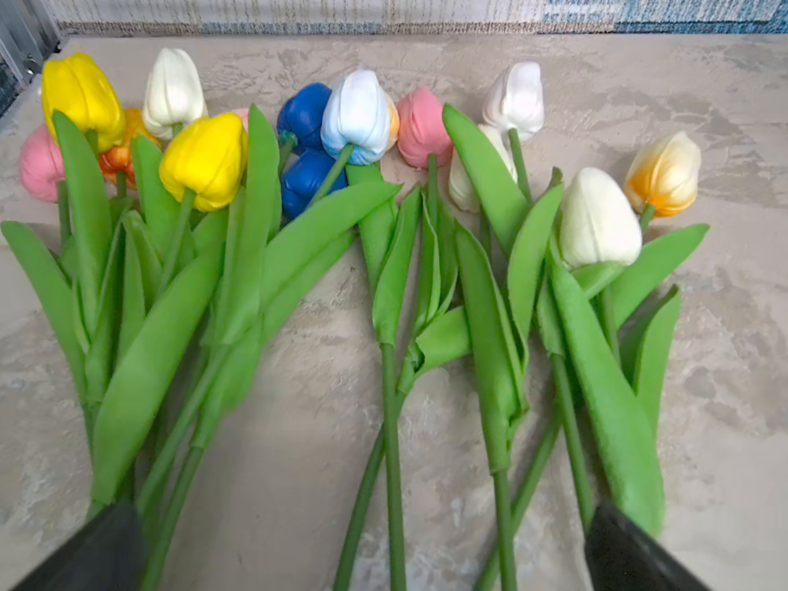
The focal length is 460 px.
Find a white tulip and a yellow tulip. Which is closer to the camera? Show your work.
White tulip: pixel (601, 228), depth ≈ 19.7 cm
Yellow tulip: pixel (75, 85), depth ≈ 21.8 cm
Comparison: 19.7 < 21.8
Closer: white tulip
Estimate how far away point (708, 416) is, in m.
0.187
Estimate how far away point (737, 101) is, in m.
0.315
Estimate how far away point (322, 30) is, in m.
0.401
